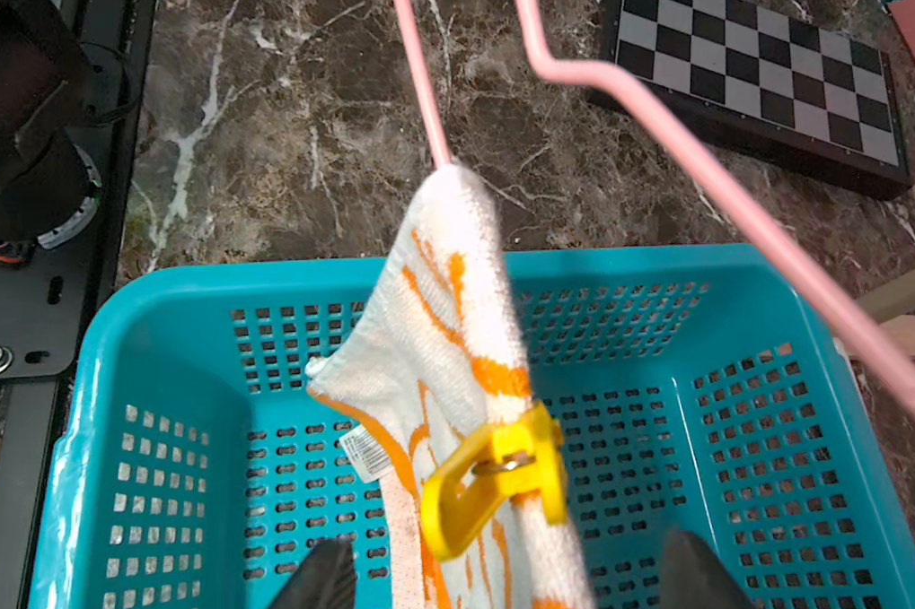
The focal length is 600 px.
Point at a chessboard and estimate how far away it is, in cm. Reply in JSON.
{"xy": [754, 78], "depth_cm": 50.6}
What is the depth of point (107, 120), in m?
0.366
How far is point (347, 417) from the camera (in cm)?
34.0
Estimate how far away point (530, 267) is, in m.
0.295
